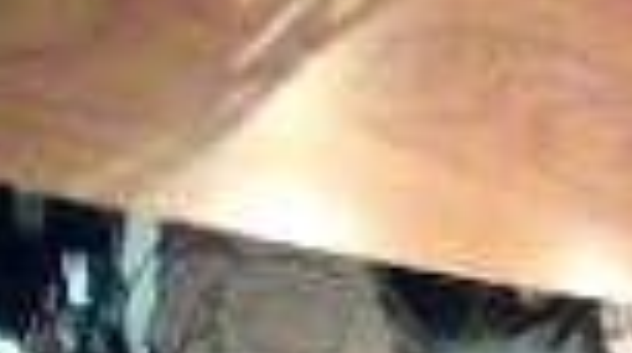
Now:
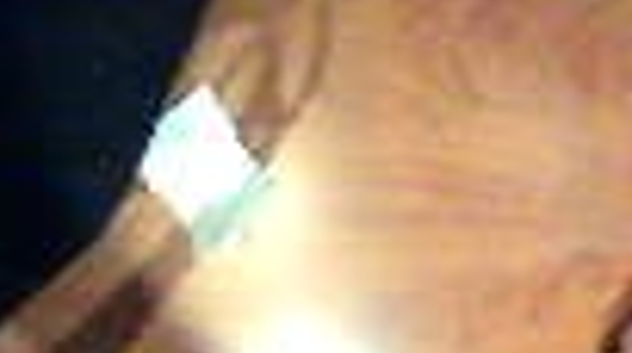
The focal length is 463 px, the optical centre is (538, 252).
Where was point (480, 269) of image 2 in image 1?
[602, 43]
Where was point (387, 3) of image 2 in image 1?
out of view
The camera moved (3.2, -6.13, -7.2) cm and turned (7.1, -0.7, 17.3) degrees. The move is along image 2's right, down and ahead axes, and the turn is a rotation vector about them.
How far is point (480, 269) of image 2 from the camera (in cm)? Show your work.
Same point in image 1: (602, 43)
Lens distortion: too large to triangulate
Depth ≈ 22.1 cm
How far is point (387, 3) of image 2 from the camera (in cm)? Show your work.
Same point in image 1: out of view, so can't triangulate
Depth ≈ 16.2 cm
